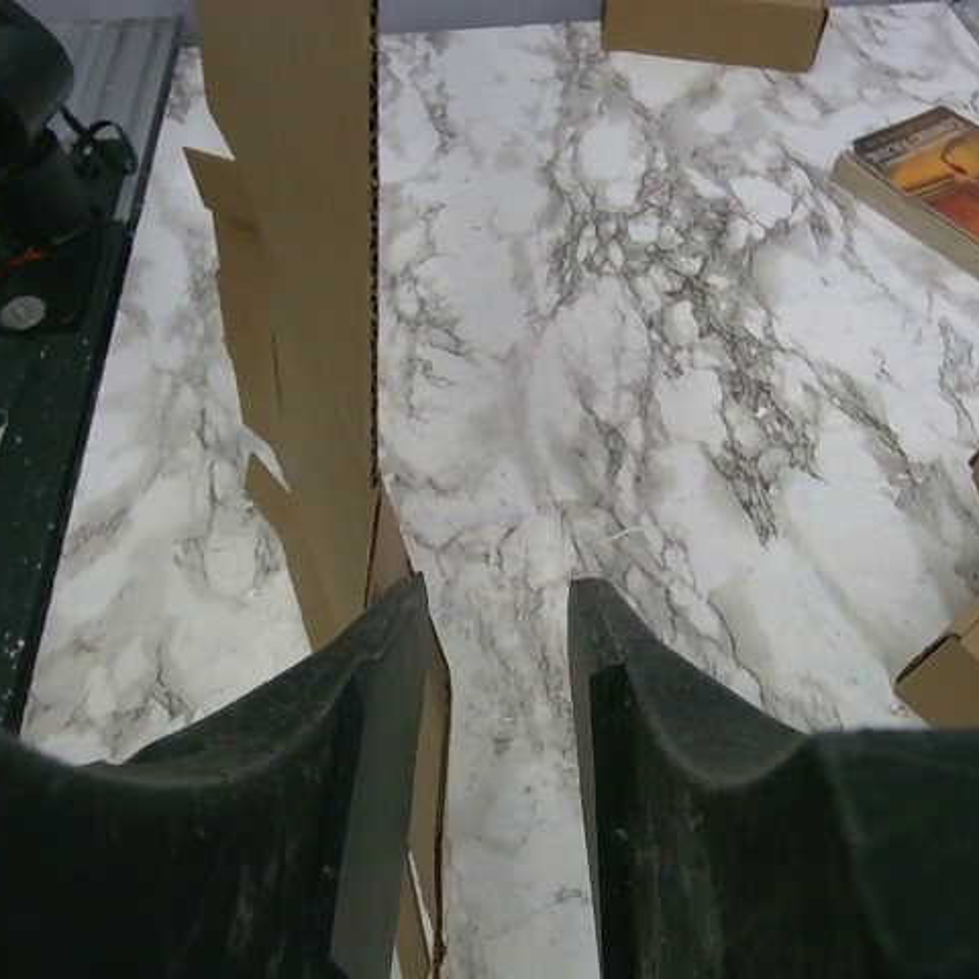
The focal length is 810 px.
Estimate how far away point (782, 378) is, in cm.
49.2
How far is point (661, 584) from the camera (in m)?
0.416
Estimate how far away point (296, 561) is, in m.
0.414
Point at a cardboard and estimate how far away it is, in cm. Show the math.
Pixel: (727, 31)
Edges: (602, 35), (820, 35)
Apparent size = 820 − 602 = 218 px
True size ≈ 18.1 cm
Depth = focal length × true size / apparent size = 810 × 18.1 / 218 = 67.3 cm
